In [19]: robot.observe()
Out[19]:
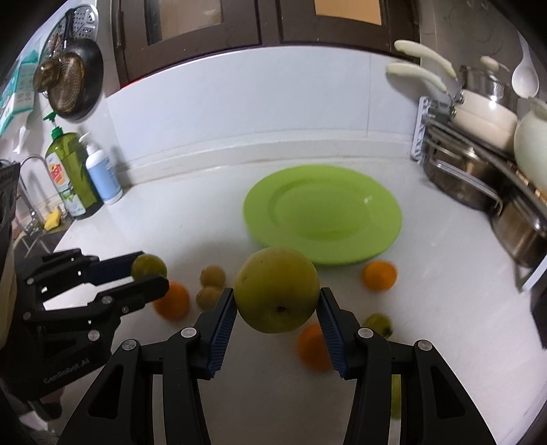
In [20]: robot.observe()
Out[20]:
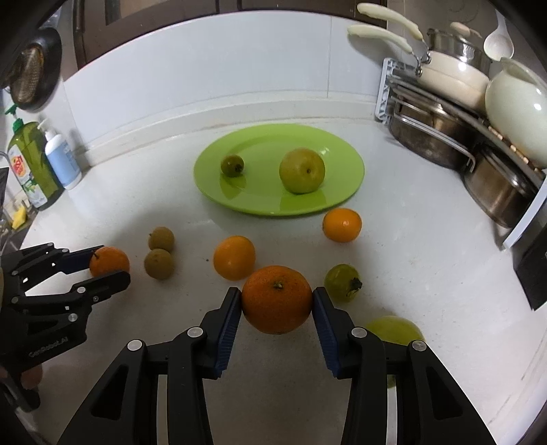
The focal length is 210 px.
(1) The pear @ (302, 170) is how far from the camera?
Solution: 0.198 m.
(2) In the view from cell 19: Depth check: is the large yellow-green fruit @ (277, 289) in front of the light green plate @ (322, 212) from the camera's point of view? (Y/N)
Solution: Y.
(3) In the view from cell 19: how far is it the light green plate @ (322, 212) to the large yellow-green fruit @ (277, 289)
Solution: 0.206 m.
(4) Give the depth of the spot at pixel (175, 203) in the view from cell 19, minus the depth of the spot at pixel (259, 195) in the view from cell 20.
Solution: 0.124 m.
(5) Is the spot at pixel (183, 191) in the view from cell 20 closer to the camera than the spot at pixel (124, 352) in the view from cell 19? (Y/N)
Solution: N.
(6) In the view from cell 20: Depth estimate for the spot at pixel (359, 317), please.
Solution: 0.147 m.
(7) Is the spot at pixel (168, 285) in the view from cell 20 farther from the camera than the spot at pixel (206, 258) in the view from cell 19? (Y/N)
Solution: N.
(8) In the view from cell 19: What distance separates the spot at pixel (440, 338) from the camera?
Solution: 0.144 m.
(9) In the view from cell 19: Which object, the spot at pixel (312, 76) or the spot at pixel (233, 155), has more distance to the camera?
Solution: The spot at pixel (233, 155).
